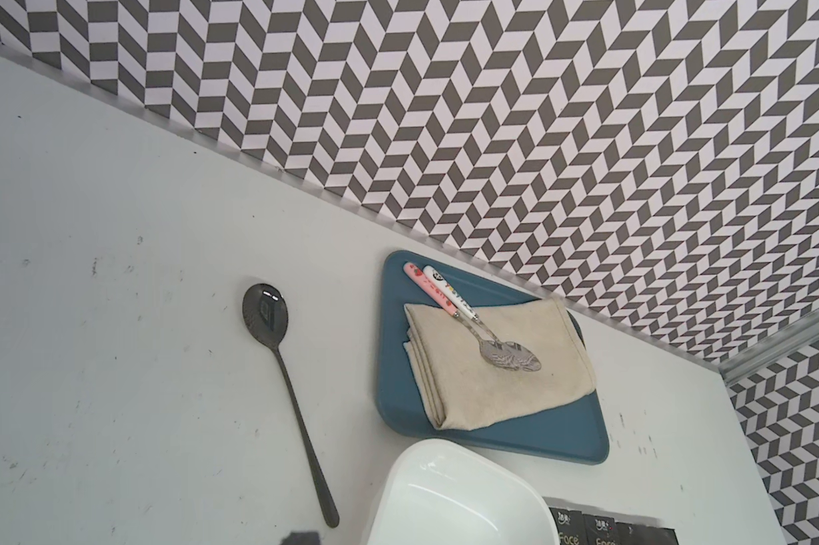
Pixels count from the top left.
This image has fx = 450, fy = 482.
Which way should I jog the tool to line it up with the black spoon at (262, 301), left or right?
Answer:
Left.
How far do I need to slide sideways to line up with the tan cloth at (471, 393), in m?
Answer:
0.029 m right.
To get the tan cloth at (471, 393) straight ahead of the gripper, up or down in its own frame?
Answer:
Down.
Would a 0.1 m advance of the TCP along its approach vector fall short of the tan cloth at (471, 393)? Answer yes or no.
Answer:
Yes.
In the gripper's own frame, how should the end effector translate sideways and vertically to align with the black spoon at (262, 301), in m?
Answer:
0.171 m left, 0.120 m down.
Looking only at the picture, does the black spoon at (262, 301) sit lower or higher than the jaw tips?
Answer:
Higher.
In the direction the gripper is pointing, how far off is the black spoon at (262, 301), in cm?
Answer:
Around 30.3 cm.
